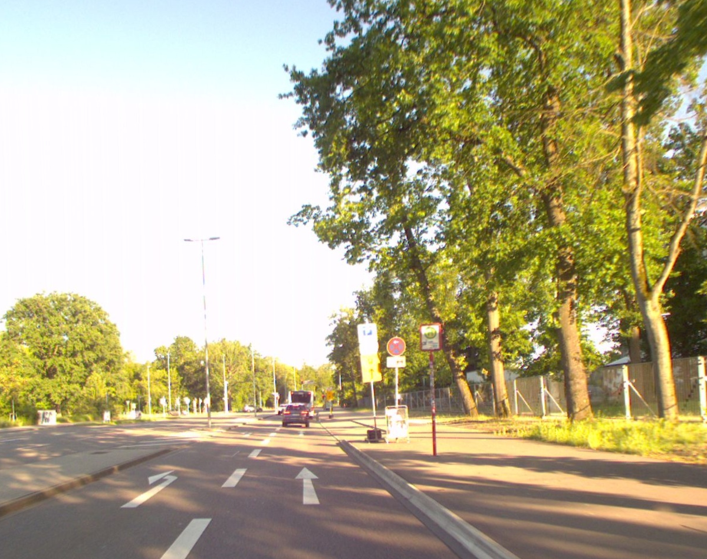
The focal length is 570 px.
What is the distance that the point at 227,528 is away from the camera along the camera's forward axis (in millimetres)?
6216

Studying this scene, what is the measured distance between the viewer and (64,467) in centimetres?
1126

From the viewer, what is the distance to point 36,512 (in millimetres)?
7040

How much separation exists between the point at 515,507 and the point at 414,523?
46.6 inches

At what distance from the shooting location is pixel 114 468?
12.1 meters

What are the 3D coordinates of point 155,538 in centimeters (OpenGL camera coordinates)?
(-218, -278, -568)

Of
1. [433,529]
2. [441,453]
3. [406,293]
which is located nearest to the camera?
[433,529]

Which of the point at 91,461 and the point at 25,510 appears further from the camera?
the point at 91,461

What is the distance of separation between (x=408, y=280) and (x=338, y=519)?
1005 inches

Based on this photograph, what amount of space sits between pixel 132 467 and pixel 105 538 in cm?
750

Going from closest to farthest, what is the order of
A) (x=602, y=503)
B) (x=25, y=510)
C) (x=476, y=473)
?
(x=602, y=503), (x=25, y=510), (x=476, y=473)

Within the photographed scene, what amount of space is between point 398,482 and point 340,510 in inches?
98.2

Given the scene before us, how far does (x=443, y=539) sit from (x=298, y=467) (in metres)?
6.94

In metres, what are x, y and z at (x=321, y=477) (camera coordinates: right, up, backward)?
(-0.64, -3.80, -10.73)

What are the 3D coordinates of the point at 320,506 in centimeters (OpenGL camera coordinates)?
(-48, -318, -776)

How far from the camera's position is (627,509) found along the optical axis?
6415 millimetres

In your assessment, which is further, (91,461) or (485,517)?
(91,461)

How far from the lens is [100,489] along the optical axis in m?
9.23

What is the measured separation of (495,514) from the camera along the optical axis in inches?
250

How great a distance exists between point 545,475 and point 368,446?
7.78 meters

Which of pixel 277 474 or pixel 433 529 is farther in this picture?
pixel 277 474

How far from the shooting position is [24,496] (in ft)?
25.7

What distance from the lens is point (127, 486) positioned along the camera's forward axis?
9.51m
